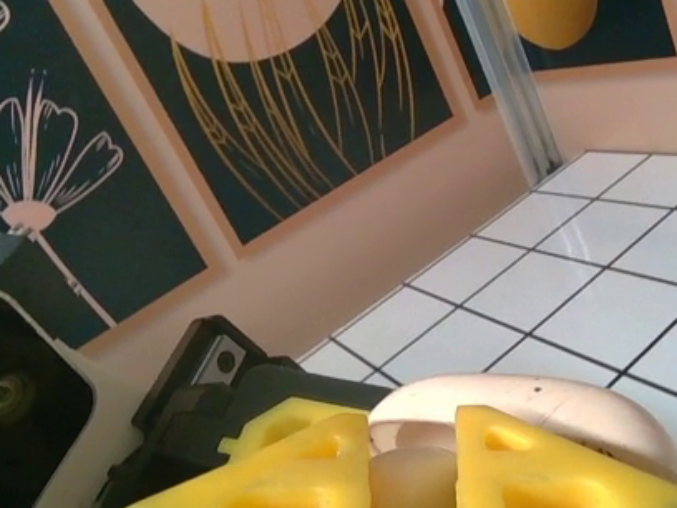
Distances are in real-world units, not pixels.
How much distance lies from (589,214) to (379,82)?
28.6cm

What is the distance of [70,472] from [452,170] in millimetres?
714

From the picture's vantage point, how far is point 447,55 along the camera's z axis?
0.789m

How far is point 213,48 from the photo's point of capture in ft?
2.221

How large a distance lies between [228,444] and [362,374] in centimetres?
46.9

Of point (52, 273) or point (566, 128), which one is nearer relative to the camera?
point (52, 273)

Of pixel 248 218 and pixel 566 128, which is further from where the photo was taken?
pixel 566 128

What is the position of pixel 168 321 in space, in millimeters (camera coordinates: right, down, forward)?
(-175, 68, 702)

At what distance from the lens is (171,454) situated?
0.489ft

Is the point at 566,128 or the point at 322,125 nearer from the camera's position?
the point at 322,125

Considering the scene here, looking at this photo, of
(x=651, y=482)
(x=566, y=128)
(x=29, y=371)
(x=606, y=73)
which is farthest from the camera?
(x=566, y=128)

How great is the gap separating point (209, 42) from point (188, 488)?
2.161ft

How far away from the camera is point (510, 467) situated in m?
0.073

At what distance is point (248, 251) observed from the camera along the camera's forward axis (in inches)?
28.59

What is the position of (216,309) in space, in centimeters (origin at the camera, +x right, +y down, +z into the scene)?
(-12.9, 5.8, 72.2)

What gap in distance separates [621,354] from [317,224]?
0.384 m

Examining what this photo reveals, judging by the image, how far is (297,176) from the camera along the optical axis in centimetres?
73.7

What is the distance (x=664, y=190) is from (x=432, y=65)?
12.25 inches

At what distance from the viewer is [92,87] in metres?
0.636

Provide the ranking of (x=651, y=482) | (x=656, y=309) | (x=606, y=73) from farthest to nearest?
(x=606, y=73) > (x=656, y=309) > (x=651, y=482)

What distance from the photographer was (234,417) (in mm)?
149

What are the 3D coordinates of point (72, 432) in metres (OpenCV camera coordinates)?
(-0.052, 0.035, 0.136)

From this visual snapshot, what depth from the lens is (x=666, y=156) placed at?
2.251ft
